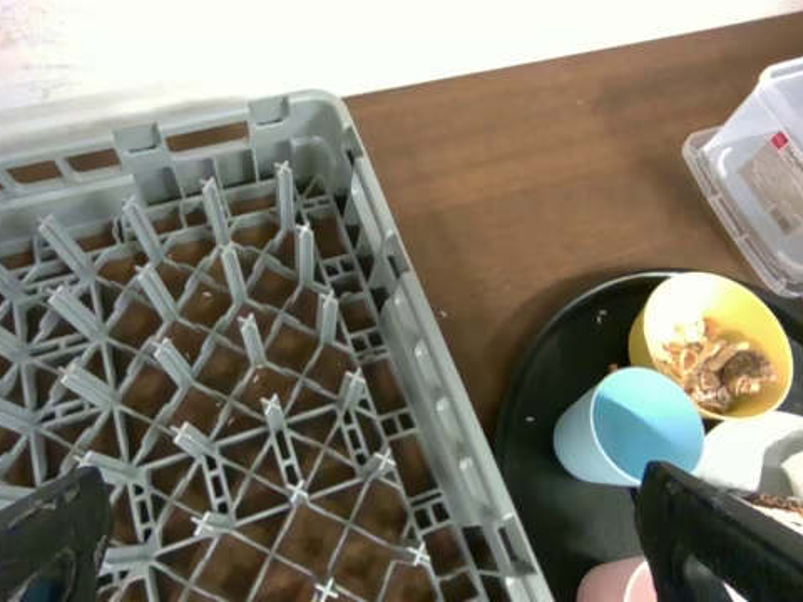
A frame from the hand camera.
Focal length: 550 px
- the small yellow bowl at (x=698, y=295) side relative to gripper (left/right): Right.
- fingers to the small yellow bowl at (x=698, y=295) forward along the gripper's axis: 334 mm.
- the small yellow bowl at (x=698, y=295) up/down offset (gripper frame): Down by 119 mm.
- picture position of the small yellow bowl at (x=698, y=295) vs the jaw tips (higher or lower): Higher.
